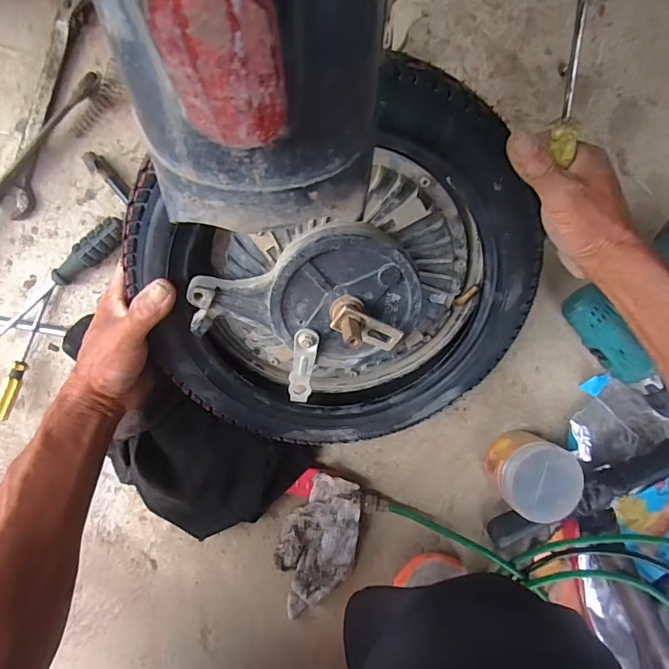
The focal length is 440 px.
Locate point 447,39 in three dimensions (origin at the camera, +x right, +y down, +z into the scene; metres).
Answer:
(0.137, -0.355, 0.530)

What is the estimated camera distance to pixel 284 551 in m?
0.507

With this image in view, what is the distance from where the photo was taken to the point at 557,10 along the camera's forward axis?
54.3 cm

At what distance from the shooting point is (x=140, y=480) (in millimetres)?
439

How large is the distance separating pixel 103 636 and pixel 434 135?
0.652m

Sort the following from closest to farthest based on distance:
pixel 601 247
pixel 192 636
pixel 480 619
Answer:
1. pixel 480 619
2. pixel 601 247
3. pixel 192 636

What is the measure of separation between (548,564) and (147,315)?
1.769 ft

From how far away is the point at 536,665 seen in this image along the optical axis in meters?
0.224

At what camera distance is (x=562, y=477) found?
469mm

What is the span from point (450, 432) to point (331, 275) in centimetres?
28.5

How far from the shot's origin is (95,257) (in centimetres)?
47.8

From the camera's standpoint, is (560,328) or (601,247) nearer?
(601,247)

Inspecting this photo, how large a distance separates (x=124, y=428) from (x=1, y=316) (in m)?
0.216

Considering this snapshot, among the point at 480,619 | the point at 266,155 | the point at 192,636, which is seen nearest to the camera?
the point at 266,155

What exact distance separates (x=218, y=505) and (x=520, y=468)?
1.061ft

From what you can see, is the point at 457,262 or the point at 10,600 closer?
the point at 10,600

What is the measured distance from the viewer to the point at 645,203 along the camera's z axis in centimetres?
53.8

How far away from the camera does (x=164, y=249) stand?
13.06 inches

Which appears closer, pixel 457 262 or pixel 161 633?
pixel 457 262

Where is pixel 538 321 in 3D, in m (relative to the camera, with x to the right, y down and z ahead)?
(0.246, -0.016, 0.530)

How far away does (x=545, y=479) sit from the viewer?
1.545ft

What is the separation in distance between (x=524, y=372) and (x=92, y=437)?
0.465m

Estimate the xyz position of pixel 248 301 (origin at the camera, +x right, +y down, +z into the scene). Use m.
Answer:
(-0.068, -0.026, 0.349)
